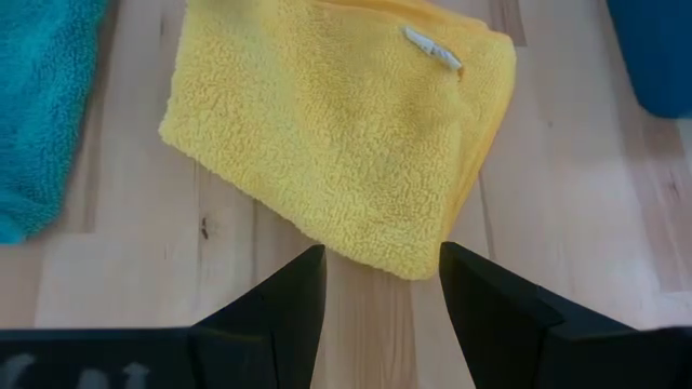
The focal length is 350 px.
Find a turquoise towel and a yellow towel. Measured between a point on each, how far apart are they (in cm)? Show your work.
Turquoise towel: at (49, 27), depth ≈ 17.8 cm
Yellow towel: at (318, 112), depth ≈ 17.8 cm
Difference in the image plane ≈ 14.5 cm
Depth difference = 17.8 - 17.8 = 0.0 cm
Total distance = sqrt(difference in the image plane^2 + depth difference^2) = sqrt(14.5^2 + 0.0^2) = 14.5 cm
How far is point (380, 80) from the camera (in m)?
0.183
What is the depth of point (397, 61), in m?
0.185
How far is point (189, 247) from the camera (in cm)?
17.0
